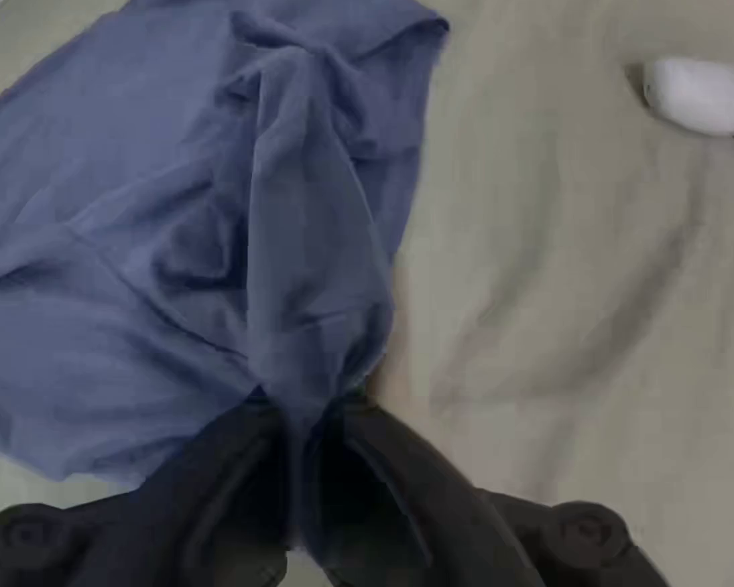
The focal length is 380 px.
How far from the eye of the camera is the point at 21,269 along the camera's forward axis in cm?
17.4

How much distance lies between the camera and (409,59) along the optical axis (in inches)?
6.77

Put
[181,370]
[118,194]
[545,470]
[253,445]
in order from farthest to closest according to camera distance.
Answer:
1. [118,194]
2. [181,370]
3. [545,470]
4. [253,445]

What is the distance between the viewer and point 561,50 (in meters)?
0.163

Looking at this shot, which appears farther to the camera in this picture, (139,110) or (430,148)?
(139,110)

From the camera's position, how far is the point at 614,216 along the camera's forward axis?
0.143 m

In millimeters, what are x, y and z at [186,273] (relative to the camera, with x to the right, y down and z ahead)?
(-81, -7, 158)

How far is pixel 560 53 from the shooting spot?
0.533ft

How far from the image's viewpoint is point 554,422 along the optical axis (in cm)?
13.2

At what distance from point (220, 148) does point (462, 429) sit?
0.559 feet

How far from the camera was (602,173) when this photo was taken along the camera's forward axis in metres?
0.148

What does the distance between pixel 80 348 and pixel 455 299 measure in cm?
18.3

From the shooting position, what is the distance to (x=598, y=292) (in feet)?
0.455

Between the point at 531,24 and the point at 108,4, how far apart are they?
398 millimetres

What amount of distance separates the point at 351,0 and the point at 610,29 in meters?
0.163

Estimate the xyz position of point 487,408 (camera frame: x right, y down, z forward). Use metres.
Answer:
(0.045, 0.043, 0.136)

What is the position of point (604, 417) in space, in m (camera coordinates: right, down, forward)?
(0.093, 0.051, 0.129)

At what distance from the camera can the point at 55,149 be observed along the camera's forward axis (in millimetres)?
194

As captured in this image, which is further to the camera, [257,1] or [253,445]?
[257,1]

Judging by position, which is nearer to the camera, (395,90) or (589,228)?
(589,228)

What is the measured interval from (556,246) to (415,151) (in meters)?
0.073

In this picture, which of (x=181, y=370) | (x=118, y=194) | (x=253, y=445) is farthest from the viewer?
(x=118, y=194)

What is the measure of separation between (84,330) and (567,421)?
22.4 centimetres
